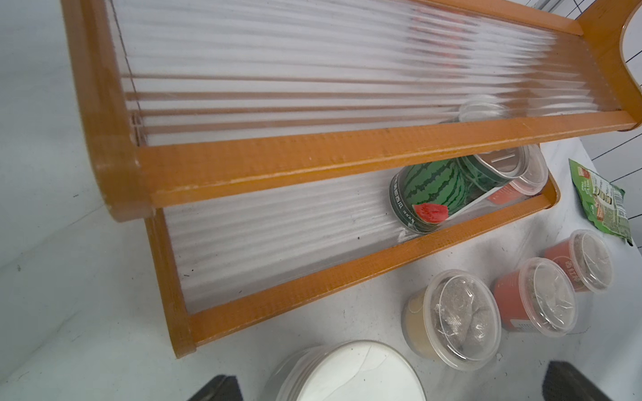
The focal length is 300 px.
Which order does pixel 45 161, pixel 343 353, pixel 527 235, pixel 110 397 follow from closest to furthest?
pixel 343 353, pixel 110 397, pixel 45 161, pixel 527 235

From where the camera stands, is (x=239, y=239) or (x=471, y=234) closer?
(x=239, y=239)

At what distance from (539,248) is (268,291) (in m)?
0.383

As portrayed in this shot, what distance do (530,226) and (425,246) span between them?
219 mm

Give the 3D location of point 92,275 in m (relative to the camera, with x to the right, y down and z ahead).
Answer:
(-0.152, 0.048, 0.236)

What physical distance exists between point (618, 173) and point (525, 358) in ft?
1.692

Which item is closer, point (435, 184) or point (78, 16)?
point (78, 16)

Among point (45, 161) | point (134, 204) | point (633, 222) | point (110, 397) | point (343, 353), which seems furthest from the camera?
point (633, 222)

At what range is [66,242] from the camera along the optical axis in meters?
0.240

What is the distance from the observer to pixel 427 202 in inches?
10.60

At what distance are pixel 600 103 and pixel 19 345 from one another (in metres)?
0.515

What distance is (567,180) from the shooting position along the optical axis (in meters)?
0.483

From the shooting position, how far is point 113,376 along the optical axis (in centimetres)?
21.7

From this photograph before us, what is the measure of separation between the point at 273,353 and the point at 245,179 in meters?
0.172

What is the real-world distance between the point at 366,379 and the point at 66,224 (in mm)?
227

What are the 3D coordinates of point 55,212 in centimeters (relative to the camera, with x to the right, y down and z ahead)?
(-17.9, 0.8, 24.6)

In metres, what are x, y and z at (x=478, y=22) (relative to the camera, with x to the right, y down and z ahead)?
(0.134, -0.142, 0.243)

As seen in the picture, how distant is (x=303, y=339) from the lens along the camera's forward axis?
255 mm

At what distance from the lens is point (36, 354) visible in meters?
0.213

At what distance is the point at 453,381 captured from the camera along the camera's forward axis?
0.280 meters

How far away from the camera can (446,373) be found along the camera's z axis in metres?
0.281

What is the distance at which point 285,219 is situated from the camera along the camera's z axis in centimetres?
28.8

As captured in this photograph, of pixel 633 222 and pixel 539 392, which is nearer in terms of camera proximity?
pixel 539 392
